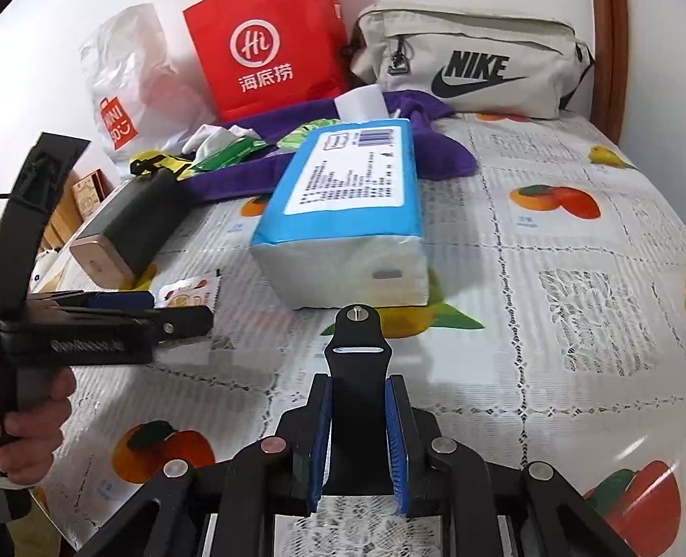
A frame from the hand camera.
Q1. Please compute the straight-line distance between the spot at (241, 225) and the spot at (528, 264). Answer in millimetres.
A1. 240 millimeters

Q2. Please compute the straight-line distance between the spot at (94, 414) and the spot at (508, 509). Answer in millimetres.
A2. 255 millimeters

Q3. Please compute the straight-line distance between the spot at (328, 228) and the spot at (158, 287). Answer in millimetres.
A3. 187 millimeters

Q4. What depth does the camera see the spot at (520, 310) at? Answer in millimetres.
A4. 161 millimeters

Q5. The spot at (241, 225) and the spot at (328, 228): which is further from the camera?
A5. the spot at (241, 225)

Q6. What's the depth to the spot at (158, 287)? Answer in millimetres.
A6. 251 millimeters

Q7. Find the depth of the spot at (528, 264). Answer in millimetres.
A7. 184 millimeters

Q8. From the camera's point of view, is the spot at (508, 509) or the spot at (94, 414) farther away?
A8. the spot at (94, 414)

